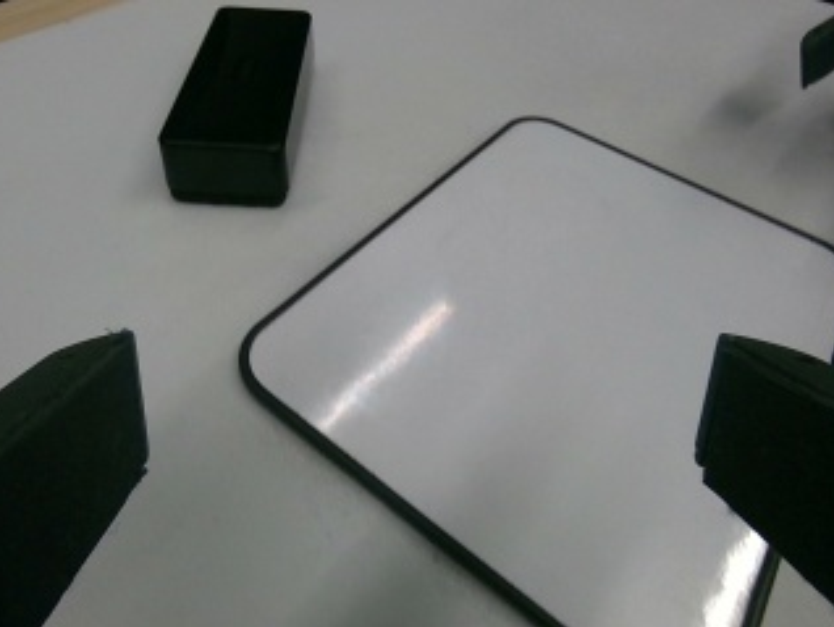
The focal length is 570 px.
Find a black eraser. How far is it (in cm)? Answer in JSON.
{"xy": [229, 137], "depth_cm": 22.2}
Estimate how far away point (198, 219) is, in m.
0.233
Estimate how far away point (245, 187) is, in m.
0.231
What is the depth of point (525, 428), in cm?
17.6
